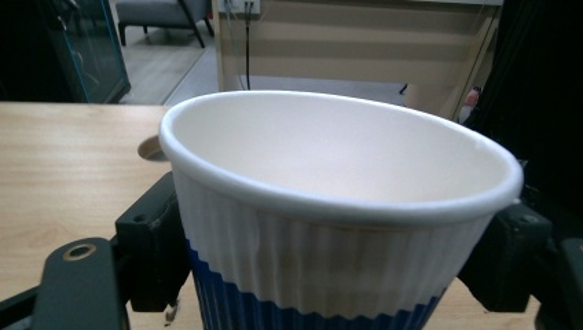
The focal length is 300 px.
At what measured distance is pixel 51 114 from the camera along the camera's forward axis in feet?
0.998

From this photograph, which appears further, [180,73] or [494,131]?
[180,73]

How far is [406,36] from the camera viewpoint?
1.323 m

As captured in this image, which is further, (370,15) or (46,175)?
(370,15)

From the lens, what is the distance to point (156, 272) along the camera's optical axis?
6.8 centimetres

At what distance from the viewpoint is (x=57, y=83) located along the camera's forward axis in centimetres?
119.2

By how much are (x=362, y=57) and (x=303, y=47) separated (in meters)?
0.277

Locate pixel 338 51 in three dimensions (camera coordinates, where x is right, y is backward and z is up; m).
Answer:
(0.218, -1.351, 0.512)

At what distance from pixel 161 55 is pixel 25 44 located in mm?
1697

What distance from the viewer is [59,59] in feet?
3.780

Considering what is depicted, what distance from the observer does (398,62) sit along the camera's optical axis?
1.392m

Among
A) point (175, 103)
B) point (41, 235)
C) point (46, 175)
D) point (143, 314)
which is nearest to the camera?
point (143, 314)

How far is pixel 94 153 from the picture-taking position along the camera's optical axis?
0.251m

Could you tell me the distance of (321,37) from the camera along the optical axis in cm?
131.4

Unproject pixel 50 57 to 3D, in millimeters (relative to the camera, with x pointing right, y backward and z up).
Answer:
(-925, -1141, 414)

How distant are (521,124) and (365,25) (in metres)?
0.724

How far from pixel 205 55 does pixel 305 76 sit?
170.4 cm
